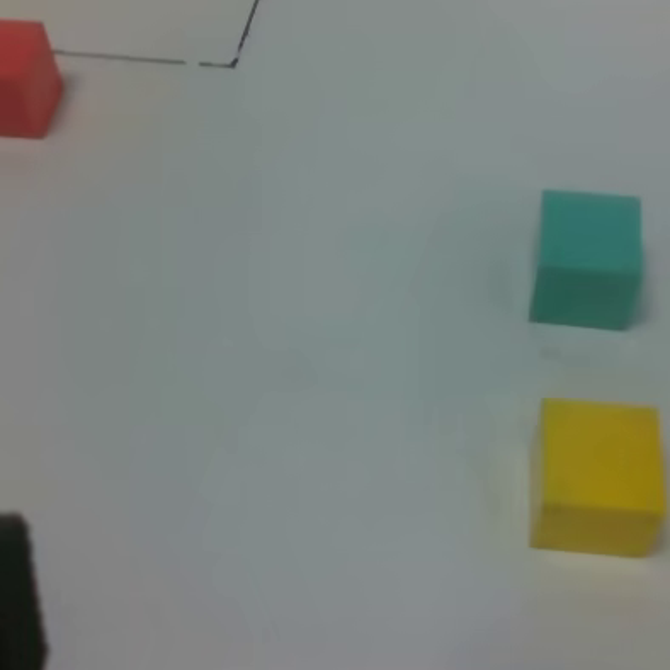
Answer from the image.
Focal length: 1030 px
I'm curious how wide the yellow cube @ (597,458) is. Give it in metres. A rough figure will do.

Around 0.04 metres

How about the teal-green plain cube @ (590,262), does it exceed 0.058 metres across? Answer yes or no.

No

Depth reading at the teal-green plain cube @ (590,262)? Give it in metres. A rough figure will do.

Around 0.40 metres

